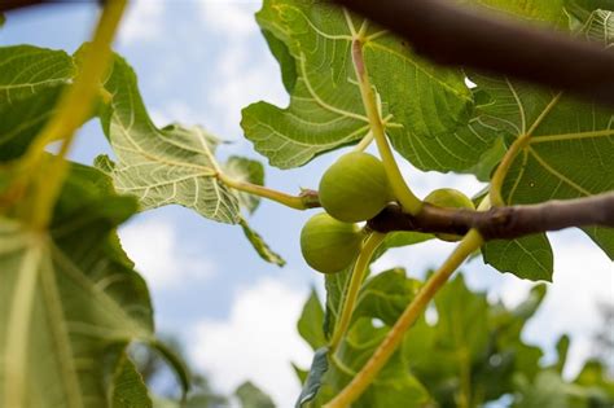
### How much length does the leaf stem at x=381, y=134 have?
The real-world length of the leaf stem at x=381, y=134 comes to approximately 85 mm.

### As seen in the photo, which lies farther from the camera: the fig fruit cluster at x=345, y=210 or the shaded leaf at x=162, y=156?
When the fig fruit cluster at x=345, y=210 and the shaded leaf at x=162, y=156 are compared by camera distance, the farther is the shaded leaf.

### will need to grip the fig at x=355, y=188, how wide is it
The fig at x=355, y=188 is approximately 34 mm in width.

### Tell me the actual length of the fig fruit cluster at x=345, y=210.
The estimated length of the fig fruit cluster at x=345, y=210 is 60 mm.

